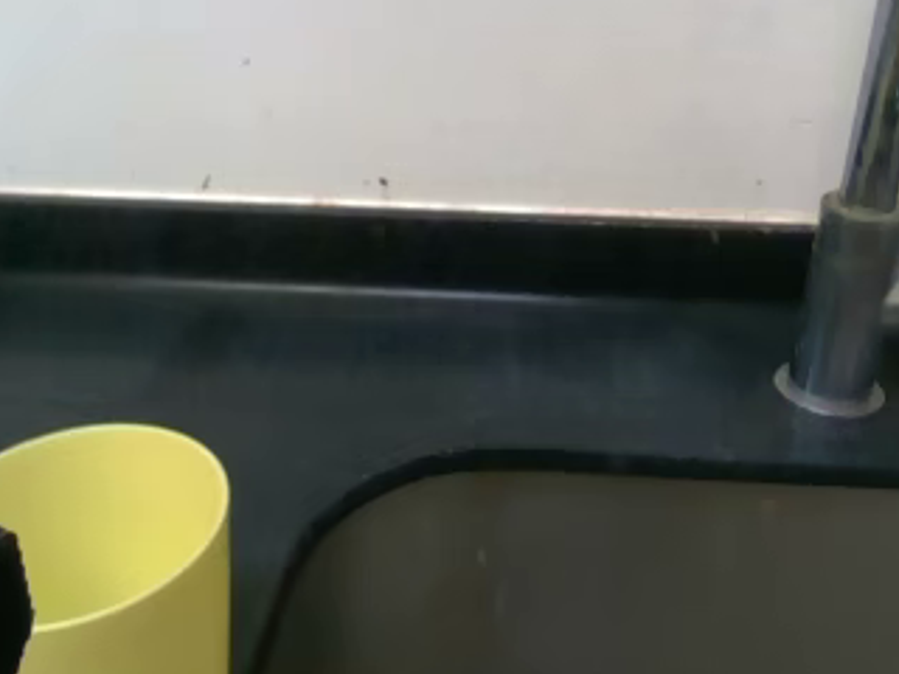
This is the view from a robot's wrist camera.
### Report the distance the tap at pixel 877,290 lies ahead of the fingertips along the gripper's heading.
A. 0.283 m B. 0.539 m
A

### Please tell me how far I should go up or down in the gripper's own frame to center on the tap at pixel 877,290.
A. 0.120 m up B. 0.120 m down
B

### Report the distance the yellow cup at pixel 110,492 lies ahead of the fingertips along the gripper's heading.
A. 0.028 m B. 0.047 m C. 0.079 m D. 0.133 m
D

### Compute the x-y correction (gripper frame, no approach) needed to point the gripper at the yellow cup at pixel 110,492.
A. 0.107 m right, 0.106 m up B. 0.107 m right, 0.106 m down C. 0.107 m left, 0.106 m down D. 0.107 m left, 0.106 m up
C

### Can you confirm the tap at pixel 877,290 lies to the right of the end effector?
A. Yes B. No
A

